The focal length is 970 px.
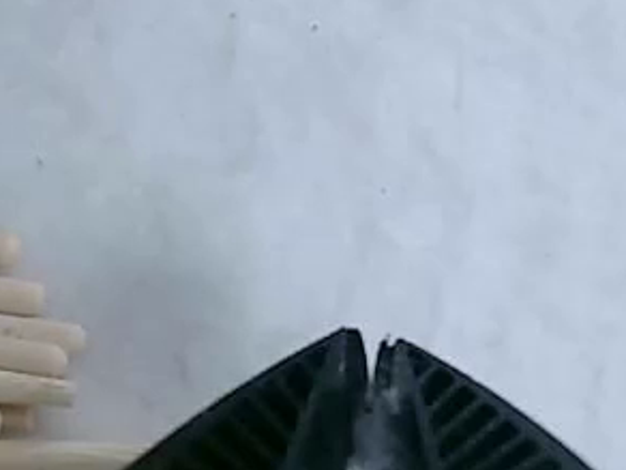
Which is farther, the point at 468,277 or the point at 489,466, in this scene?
the point at 468,277

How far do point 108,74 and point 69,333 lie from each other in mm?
52

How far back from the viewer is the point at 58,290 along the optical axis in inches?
6.85

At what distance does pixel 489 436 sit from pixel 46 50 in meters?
0.119

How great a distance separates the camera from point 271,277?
7.20 inches

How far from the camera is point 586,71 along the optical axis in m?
0.210

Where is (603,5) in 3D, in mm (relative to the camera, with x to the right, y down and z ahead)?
(66, -52, 217)

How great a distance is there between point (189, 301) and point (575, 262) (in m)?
0.078

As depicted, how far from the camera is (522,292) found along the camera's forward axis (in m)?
0.192

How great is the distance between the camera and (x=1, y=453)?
0.516ft

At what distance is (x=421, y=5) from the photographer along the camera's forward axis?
20.6cm

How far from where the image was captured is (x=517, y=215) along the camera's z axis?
19.6cm

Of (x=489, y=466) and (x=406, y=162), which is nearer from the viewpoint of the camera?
(x=489, y=466)

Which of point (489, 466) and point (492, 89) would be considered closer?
point (489, 466)

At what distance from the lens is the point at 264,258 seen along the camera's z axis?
18.4cm

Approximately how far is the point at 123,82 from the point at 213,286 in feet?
0.141

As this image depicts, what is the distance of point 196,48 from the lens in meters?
0.194

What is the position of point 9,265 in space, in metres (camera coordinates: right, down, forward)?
(-0.051, 0.005, 0.170)

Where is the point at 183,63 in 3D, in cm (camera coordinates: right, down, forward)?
(-2.5, -3.3, 19.2)

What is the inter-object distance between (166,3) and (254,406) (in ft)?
0.338

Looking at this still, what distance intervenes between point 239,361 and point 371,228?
1.43 inches
